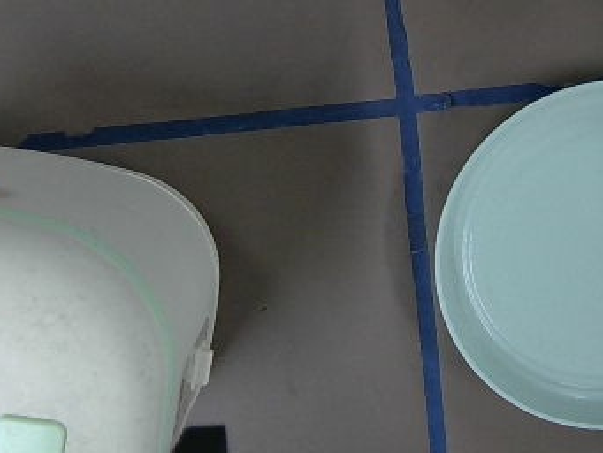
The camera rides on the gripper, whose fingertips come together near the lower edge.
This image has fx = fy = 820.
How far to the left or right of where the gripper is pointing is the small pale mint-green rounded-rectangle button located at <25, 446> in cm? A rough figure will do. Probably 15 cm to the left.
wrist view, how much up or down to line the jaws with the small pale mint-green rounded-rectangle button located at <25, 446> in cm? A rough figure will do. Estimate: 6 cm down.
